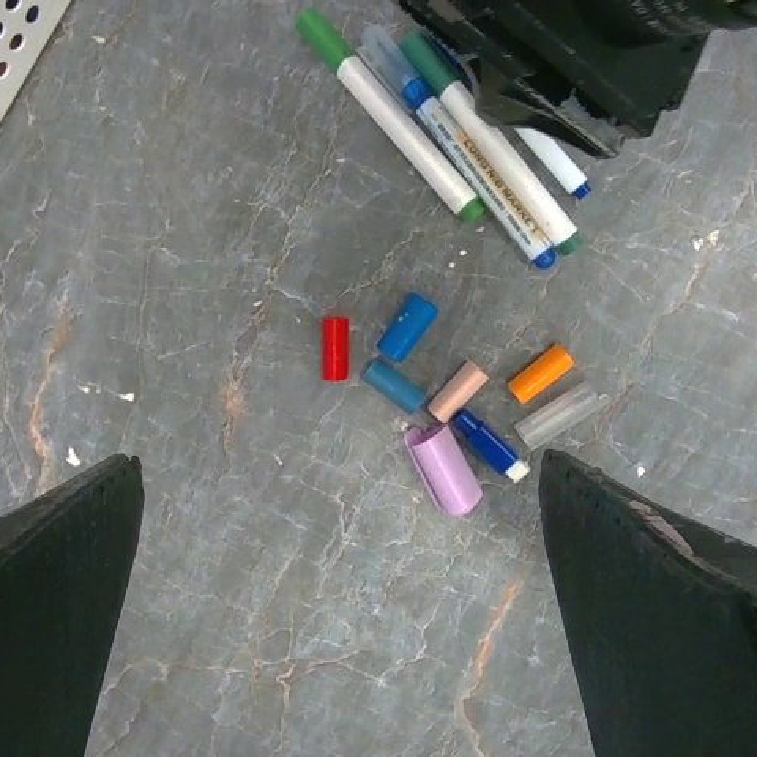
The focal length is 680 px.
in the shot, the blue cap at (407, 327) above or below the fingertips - above
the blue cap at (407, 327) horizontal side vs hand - right
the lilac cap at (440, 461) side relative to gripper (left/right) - right
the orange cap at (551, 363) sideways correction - right: 97 mm
